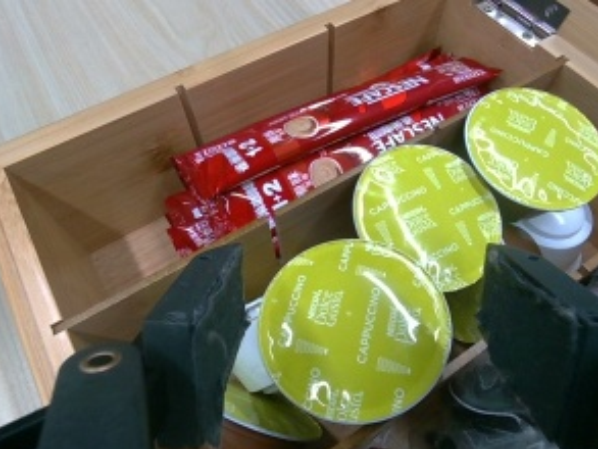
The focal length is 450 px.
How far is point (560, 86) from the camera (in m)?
0.184
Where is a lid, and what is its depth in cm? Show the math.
Location: (356, 317)
Opposite edges: (260, 331), (450, 331)
Apparent size = 450 - 260 = 190 px
Real size ≈ 5.1 cm
Depth = focal length * real size / apparent size = 450 * 5.1 / 190 = 12.1 cm
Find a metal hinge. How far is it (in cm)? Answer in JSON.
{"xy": [521, 23], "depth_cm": 19.5}
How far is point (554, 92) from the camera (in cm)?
18.7
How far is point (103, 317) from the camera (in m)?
0.132
